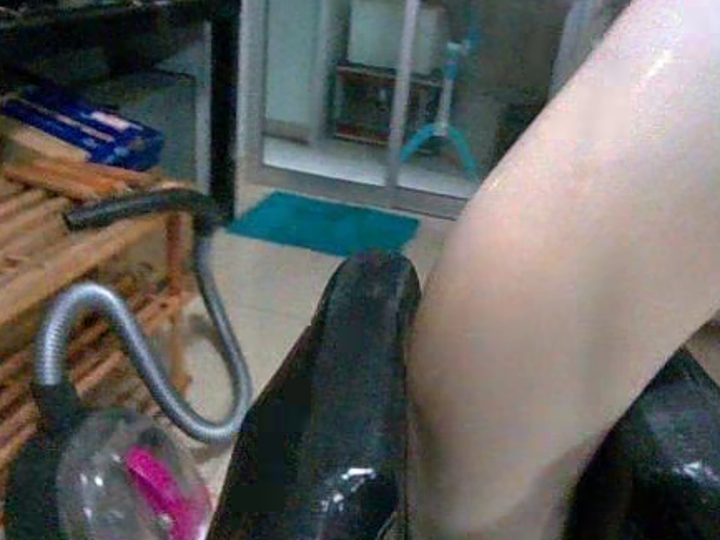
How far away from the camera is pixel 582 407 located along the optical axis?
0.200ft

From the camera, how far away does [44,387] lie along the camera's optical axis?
755 mm

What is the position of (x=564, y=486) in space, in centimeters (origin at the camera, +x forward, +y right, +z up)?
(6.6, 2.0, -2.1)

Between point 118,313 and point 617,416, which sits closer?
point 617,416

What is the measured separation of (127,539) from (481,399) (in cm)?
80.0

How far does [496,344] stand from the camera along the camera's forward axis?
0.198 feet

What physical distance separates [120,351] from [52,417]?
0.539 ft

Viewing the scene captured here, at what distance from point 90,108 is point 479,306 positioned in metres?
1.157

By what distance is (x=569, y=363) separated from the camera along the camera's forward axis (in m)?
0.059

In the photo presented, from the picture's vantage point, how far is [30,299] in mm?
747

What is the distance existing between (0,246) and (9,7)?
380mm

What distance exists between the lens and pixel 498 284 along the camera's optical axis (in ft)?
0.195

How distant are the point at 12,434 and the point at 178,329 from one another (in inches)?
11.19

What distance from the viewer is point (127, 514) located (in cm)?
77.6

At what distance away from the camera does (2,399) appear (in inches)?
33.38

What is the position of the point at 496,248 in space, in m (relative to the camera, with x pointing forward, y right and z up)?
(0.060, 0.012, 0.002)

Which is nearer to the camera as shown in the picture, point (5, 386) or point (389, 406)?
point (389, 406)

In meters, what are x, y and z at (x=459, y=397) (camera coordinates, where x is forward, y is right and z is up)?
(0.064, 0.010, -0.012)

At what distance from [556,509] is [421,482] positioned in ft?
0.045

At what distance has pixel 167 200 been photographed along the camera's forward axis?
2.983ft
